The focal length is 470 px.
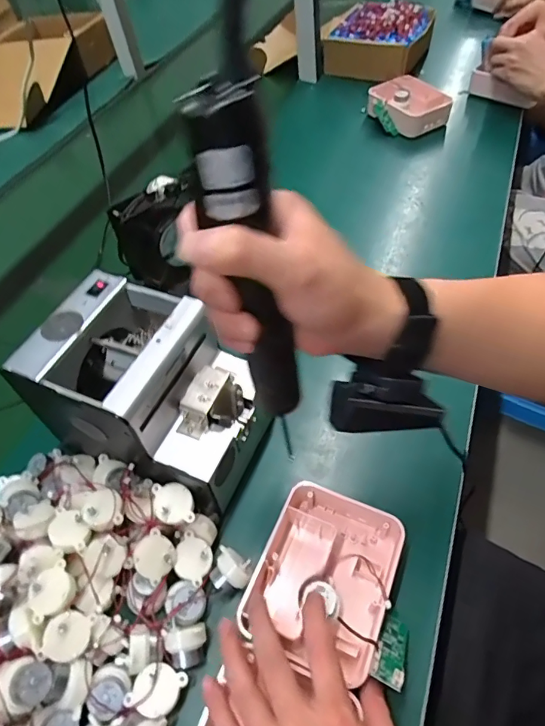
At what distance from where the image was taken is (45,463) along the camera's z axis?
0.447 metres

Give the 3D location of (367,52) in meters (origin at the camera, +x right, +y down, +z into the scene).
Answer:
(0.183, -0.602, 0.902)

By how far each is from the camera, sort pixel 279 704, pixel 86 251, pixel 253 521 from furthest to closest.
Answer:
pixel 86 251 > pixel 253 521 > pixel 279 704

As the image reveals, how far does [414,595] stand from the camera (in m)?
0.395

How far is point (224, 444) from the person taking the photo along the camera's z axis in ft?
1.297

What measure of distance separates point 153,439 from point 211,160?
24.5 centimetres

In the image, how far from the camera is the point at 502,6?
1044mm

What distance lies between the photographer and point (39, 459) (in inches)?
17.60

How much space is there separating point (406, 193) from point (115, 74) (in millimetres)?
815

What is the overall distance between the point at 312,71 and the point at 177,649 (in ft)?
3.353

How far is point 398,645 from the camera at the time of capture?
0.344m

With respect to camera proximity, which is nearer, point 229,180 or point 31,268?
point 229,180

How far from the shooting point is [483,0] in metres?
1.084

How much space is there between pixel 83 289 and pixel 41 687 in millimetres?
302

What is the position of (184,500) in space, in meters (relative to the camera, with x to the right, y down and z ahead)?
(-0.073, 0.114, 0.388)

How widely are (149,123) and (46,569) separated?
1020mm

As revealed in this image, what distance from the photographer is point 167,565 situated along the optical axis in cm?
37.7

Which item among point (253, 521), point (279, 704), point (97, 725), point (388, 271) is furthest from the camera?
point (388, 271)

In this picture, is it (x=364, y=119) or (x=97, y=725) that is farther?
(x=364, y=119)

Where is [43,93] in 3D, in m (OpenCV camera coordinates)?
(-0.485, -0.573, 0.990)

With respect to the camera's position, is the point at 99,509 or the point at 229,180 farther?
the point at 99,509

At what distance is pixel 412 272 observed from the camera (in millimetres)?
625

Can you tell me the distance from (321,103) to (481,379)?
2.502 ft
